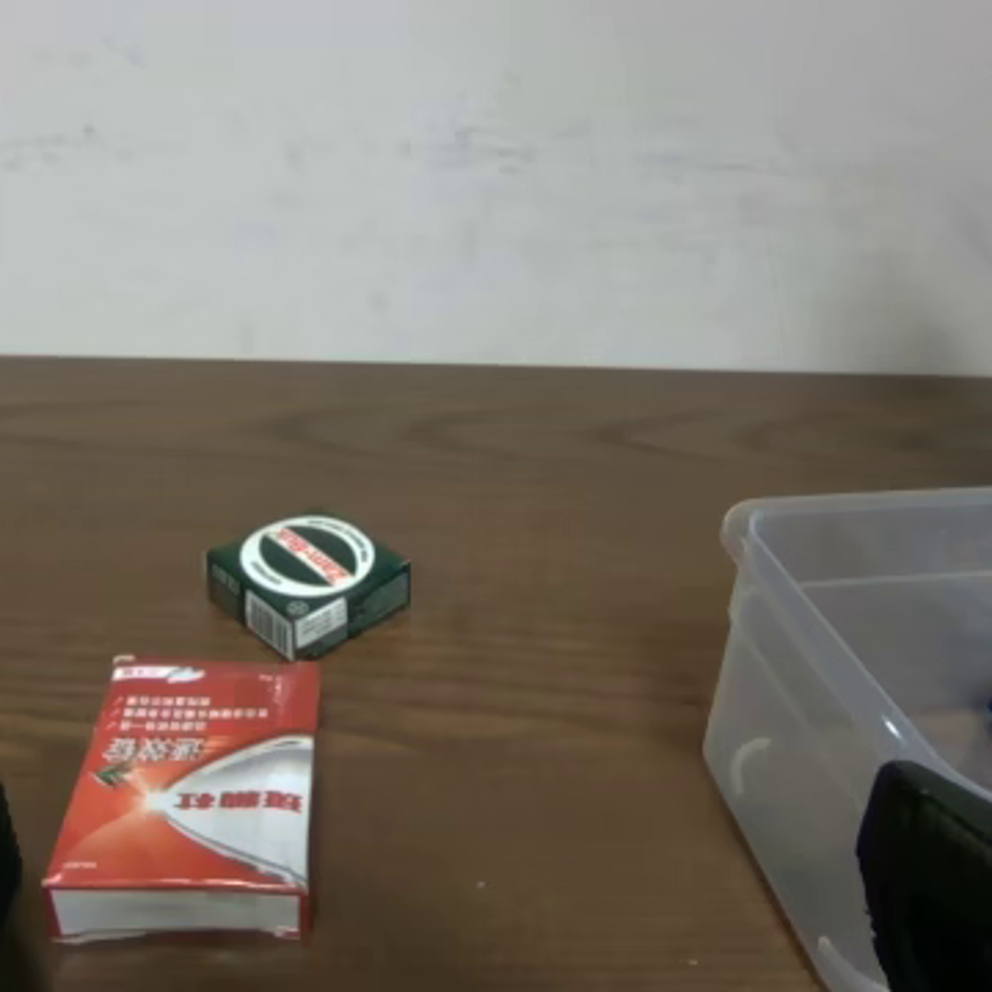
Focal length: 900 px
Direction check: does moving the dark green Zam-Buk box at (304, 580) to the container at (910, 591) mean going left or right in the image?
right
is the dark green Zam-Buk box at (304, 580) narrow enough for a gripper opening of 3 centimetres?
no
